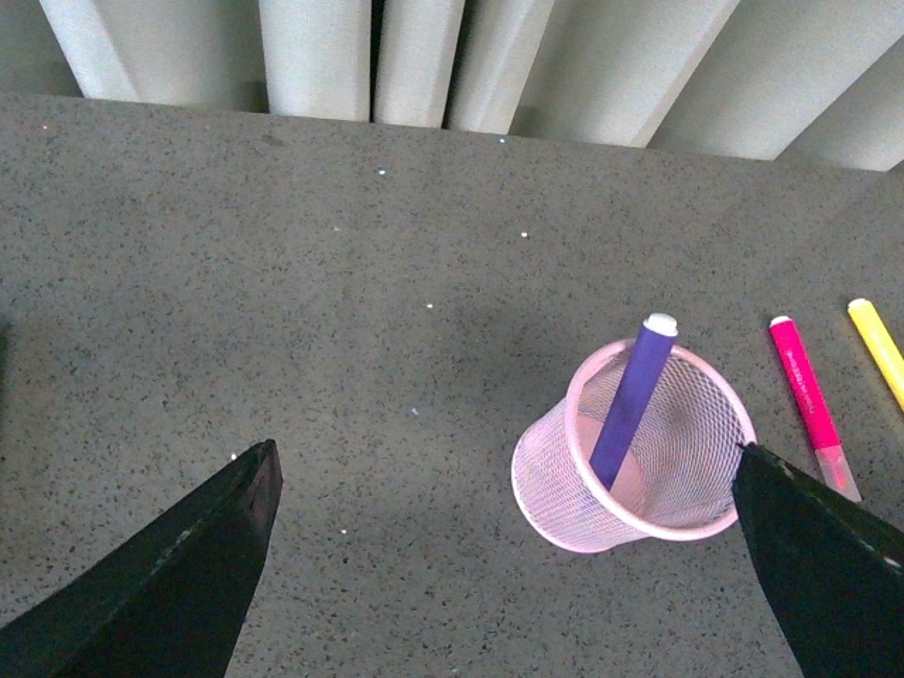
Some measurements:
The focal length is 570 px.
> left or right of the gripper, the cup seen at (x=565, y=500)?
Right
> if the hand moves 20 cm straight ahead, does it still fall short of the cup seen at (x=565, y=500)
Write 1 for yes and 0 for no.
0
